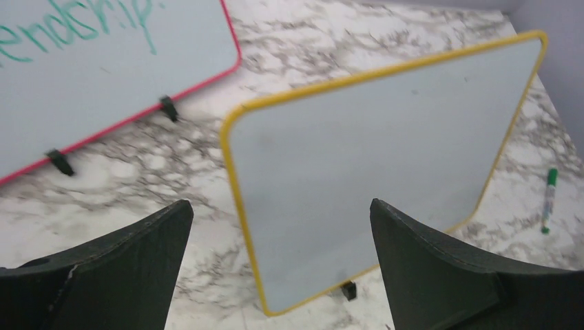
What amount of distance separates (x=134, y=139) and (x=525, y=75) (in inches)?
19.40

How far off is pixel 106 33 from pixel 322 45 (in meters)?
0.360

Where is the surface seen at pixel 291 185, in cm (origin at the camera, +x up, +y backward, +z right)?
(-1.4, -25.5, -0.3)

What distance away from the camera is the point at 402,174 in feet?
1.050

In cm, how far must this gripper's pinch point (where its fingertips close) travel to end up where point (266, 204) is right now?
10.7

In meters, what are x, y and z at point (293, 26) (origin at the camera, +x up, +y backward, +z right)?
(0.273, -0.570, -0.004)

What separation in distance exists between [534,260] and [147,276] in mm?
616

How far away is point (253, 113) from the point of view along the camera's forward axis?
0.202 metres

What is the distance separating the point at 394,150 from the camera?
291mm

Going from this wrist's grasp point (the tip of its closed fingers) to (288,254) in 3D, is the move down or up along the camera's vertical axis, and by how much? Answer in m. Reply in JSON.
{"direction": "down", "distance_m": 0.070}

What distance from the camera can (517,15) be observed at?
2.468 ft

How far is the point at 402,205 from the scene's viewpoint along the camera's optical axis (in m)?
0.353

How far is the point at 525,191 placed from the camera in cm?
54.8

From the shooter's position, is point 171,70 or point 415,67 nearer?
point 415,67

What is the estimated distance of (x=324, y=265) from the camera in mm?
349

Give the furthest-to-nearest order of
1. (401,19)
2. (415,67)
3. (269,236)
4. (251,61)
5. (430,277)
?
(401,19), (251,61), (269,236), (415,67), (430,277)

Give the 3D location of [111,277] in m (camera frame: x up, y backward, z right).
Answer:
(-0.030, -0.081, -0.050)

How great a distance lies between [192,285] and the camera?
0.373 meters

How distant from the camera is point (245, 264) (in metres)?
0.396

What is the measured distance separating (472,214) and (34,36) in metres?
0.610

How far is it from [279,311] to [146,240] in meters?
0.304

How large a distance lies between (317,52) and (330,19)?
0.317 feet

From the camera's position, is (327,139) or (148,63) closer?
(327,139)

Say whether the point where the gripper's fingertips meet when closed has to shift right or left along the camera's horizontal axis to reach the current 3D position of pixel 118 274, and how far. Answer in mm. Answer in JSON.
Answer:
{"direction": "left", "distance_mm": 43}

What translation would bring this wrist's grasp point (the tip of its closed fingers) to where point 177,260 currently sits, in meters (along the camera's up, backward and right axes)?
(-0.020, 0.024, -0.042)

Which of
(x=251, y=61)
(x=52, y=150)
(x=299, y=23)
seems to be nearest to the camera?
(x=52, y=150)
